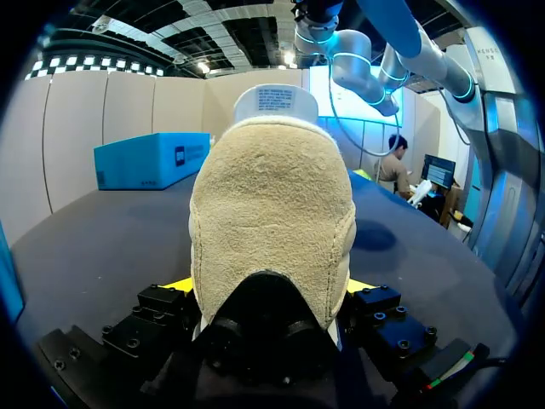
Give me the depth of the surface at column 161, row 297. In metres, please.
The depth is 0.069 m.
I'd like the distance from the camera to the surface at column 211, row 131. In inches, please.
It's 94.9 in away.
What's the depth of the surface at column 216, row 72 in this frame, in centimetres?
459.4 cm from the camera.
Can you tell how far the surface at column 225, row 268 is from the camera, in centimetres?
Roughly 7.3 cm from the viewpoint.
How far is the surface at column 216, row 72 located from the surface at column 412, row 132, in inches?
About 233.7 in apart.
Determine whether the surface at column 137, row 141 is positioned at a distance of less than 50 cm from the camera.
Yep.
